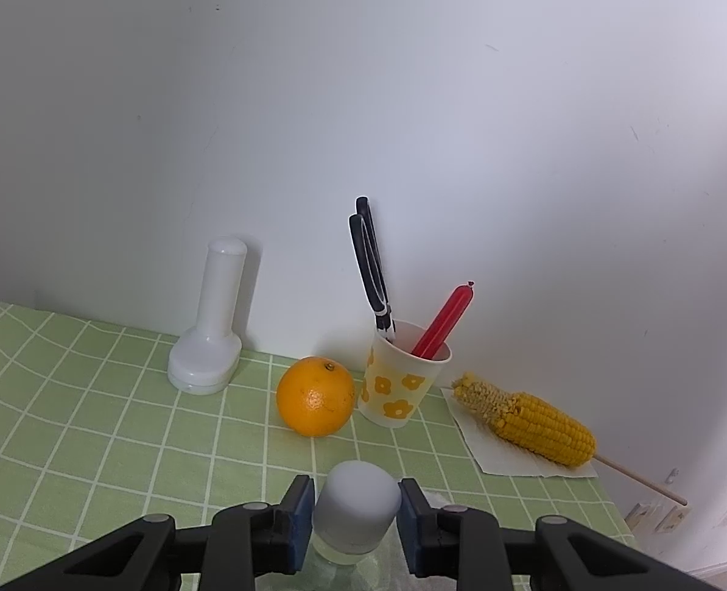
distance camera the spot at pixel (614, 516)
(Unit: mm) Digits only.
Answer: 362
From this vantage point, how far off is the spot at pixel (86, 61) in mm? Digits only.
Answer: 303
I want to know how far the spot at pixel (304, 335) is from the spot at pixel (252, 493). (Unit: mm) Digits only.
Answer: 189
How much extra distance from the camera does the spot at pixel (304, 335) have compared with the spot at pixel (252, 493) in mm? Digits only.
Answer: 167
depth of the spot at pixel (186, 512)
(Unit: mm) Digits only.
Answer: 233
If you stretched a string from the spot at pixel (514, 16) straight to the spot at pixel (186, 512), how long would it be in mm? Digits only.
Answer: 468
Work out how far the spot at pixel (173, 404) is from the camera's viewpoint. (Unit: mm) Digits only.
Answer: 321
